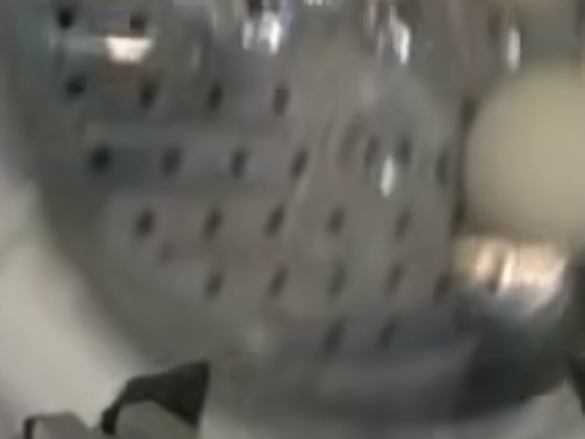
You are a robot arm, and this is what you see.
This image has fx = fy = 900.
the point at (337, 201) depth from viewpoint ... 35.2 centimeters.
the point at (171, 326) depth from viewpoint ... 31.8 centimeters.
the point at (453, 85) depth from viewpoint ... 35.8 centimeters.
the point at (299, 285) depth from viewpoint ... 35.3 centimeters.
